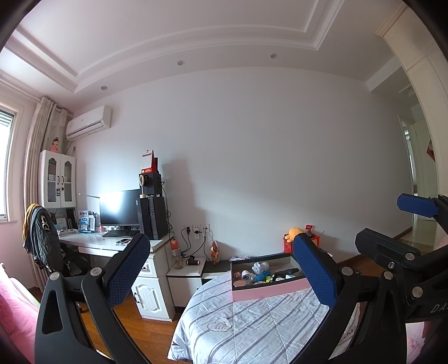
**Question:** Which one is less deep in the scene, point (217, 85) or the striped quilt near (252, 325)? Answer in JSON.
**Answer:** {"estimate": "striped quilt near (252, 325)"}

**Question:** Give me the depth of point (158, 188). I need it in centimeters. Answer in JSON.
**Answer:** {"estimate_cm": 153.6}

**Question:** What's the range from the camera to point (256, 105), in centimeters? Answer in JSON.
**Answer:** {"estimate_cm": 175.3}

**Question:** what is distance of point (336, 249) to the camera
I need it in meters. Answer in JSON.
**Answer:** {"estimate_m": 1.573}

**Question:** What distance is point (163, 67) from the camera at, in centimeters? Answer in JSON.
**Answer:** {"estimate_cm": 160.2}

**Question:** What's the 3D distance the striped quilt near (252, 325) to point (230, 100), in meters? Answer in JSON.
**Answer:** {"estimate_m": 1.940}

